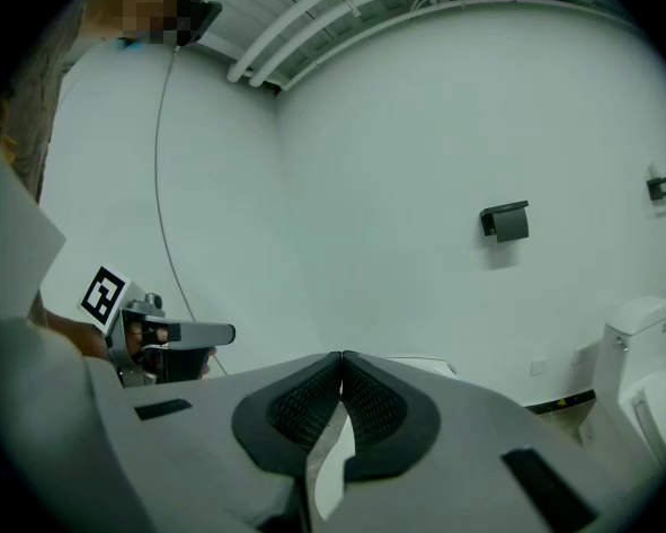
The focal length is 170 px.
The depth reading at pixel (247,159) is 93 cm.
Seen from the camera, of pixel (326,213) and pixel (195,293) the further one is pixel (326,213).
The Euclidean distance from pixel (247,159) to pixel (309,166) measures 41 cm.
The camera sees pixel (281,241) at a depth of 106 cm.
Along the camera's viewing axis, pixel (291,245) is 112 cm out.
